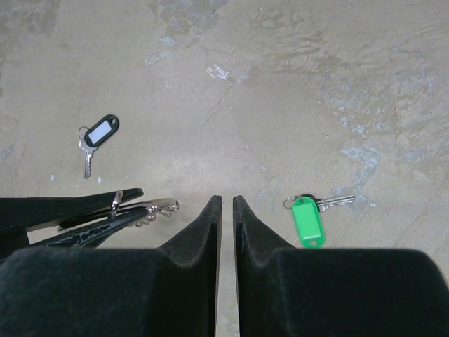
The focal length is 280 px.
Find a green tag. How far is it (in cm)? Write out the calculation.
Position in the image: (304, 210)
Edge pixels: (296, 225), (320, 219)
Apparent size = √((320 − 296)² + (225 − 219)²) = 25 px
True size ≈ 2.2 cm
Depth = focal length × true size / apparent size = 280 × 2.2 / 25 = 24.6 cm
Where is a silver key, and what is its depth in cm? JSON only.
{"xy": [89, 150], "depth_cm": 32.2}
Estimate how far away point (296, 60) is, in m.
0.26
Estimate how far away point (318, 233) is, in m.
0.25
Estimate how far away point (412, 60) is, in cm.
23.1
